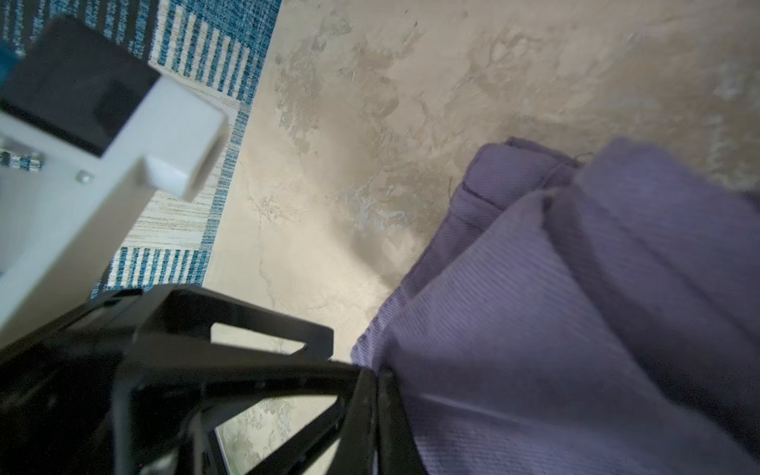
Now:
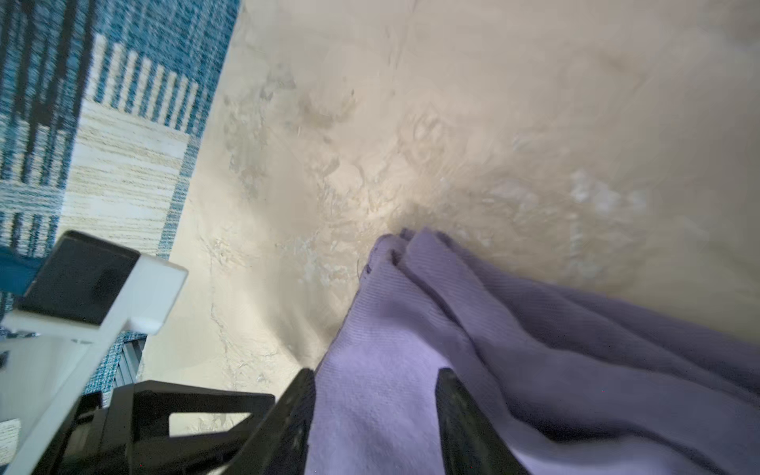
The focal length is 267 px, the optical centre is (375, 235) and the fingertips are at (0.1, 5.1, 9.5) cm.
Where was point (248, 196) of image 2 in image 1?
[298, 151]
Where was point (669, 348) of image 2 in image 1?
out of view
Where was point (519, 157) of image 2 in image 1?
[635, 58]
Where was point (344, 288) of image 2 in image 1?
[401, 234]
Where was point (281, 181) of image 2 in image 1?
[333, 131]
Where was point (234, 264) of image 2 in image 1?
[283, 219]
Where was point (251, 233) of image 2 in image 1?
[301, 188]
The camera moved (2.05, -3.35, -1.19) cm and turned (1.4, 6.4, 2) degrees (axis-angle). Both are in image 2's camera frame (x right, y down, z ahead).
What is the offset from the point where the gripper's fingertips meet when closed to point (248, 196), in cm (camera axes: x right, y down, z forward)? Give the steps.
Same point in image 1: (298, 151)
Lens distortion: small, but non-square pixels can throw off triangulation
Estimated depth ~ 28.2 cm
Right of the camera ~ -13.4 cm
Down from the camera ~ -3.8 cm
Offset = (right, down, depth) - fingertips = (-13.4, -3.8, 28.2) - (0.1, 5.1, 9.5) = (-13.5, -8.9, 18.7) cm
Would closing now pinch that exact spot? no
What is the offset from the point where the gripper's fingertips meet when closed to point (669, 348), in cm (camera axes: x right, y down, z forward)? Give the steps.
Same point in image 1: out of view, so can't triangulate
Estimated depth ~ 10.2 cm
Right of the camera ~ 11.3 cm
Down from the camera ~ 4.1 cm
Offset = (right, down, depth) - fingertips = (11.3, 4.1, 10.2) - (0.1, 5.1, 9.5) = (11.2, -1.0, 0.7) cm
Would closing now pinch that exact spot? no
